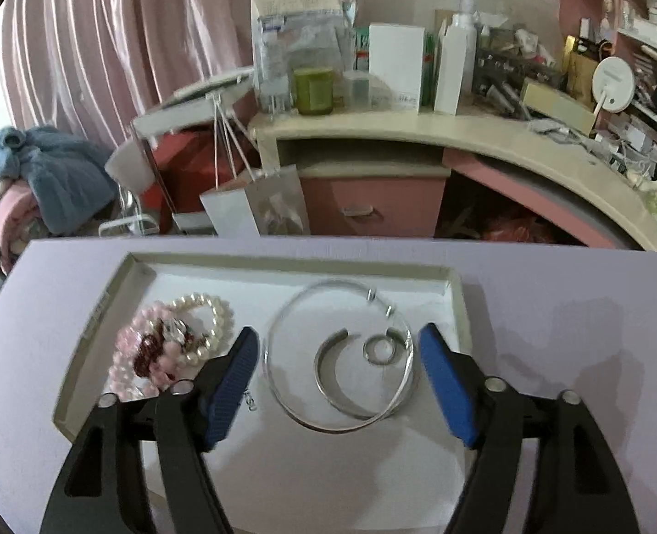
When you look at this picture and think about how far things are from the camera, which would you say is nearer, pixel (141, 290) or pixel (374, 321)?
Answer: Pixel (374, 321).
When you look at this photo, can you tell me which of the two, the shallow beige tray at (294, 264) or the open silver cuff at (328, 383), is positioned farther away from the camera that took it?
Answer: The shallow beige tray.
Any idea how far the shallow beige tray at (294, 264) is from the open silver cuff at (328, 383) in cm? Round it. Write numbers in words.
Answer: Nine centimetres.
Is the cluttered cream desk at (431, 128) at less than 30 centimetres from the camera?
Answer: No.
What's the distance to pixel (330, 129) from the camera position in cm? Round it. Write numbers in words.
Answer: Forty-six centimetres.
